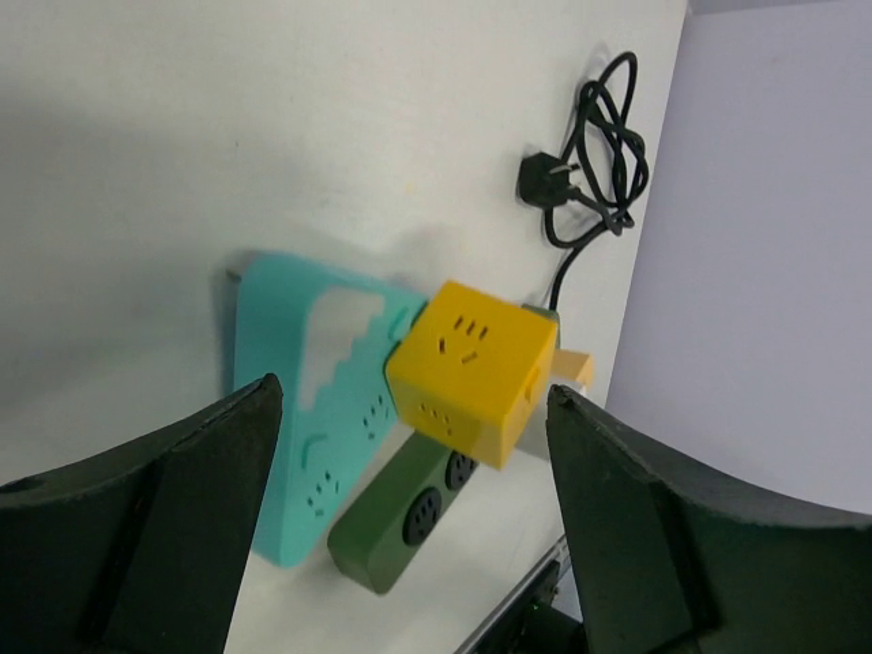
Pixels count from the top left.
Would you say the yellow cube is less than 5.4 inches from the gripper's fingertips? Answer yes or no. Yes
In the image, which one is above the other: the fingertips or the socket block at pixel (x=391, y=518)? The fingertips
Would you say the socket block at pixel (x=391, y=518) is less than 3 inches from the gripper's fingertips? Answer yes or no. No
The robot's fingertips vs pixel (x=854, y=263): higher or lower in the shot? Lower
